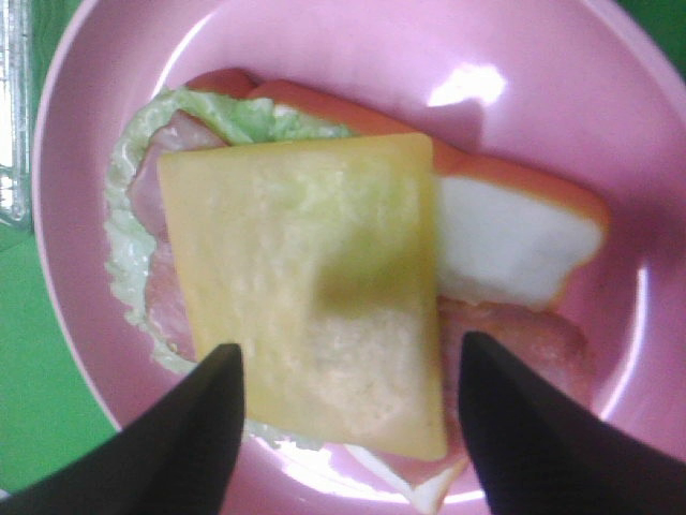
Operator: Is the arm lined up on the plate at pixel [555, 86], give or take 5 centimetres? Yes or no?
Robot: no
